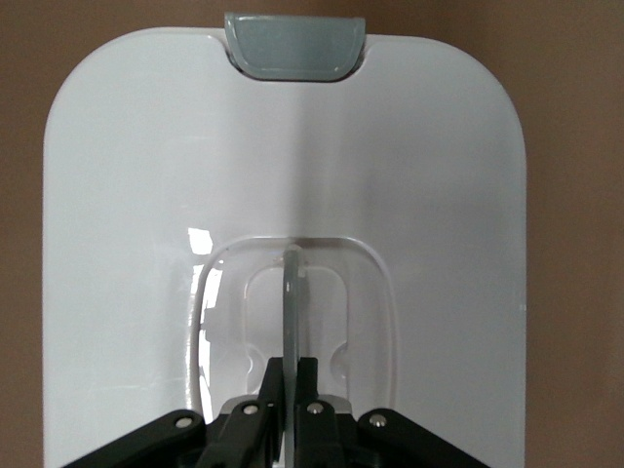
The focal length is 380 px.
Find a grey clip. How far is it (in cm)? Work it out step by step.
Position in the image: (271, 48)
Opposite edges: (229, 45), (359, 50)
Size in pixels = √((359 - 229)² + (50 - 45)²) = 130 px
Actual size ≈ 6.4 cm
Depth = focal length · actual size / size in pixels = 380 · 6.4 / 130 = 18.7 cm
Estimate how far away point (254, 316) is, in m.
0.198
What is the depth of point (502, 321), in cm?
20.4
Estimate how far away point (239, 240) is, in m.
0.196
